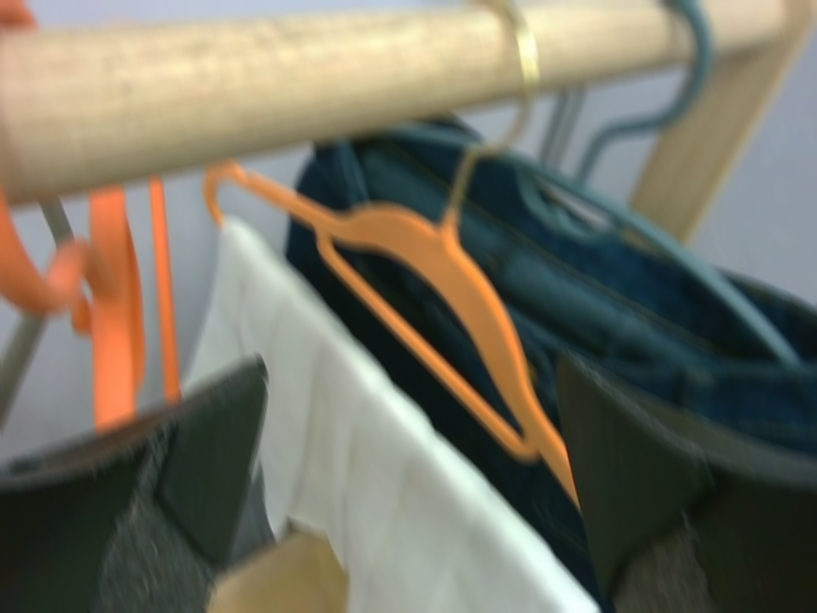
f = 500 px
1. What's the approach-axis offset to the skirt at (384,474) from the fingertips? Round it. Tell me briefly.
Approximately 3 cm.
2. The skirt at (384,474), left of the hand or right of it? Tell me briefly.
Left for the skirt at (384,474).
